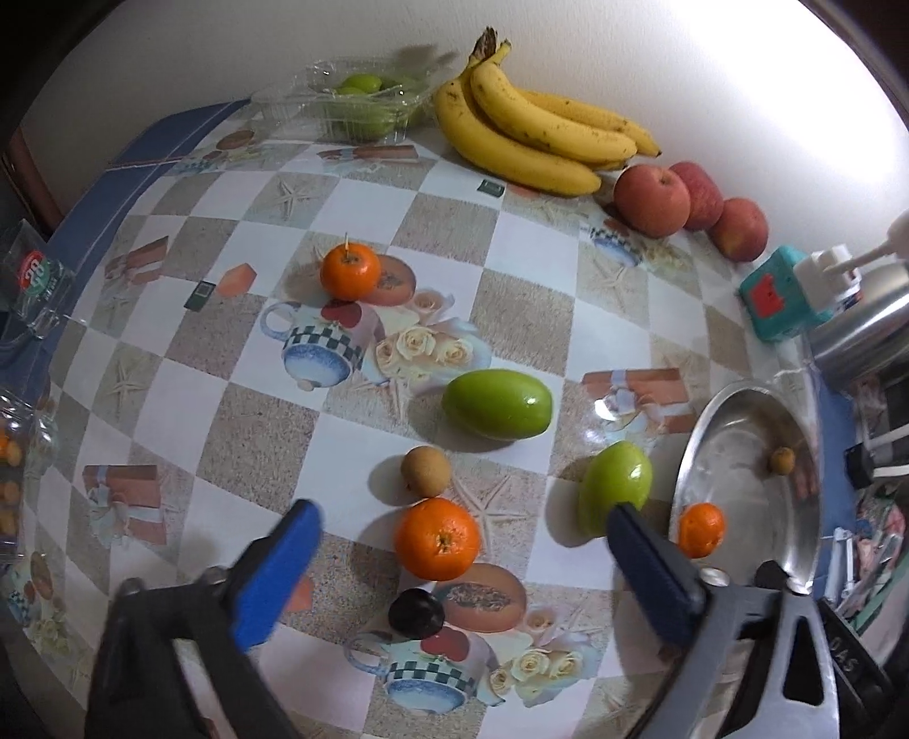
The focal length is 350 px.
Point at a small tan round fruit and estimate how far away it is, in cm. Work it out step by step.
Pixel: (424, 468)
Opposite edges: (415, 447), (438, 495)
Span in pixels = √((438 − 415)² + (495 − 447)²) = 53 px
True span ≈ 2.6 cm
Distance = focal length × true span / span in pixels = 350 × 2.6 / 53 = 17.2 cm
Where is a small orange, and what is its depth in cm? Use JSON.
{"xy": [437, 540], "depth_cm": 14.4}
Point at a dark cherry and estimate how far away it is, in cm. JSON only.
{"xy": [415, 614], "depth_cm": 14.3}
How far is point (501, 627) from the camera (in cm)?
16.4
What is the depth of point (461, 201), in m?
0.244
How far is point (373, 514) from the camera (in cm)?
17.4
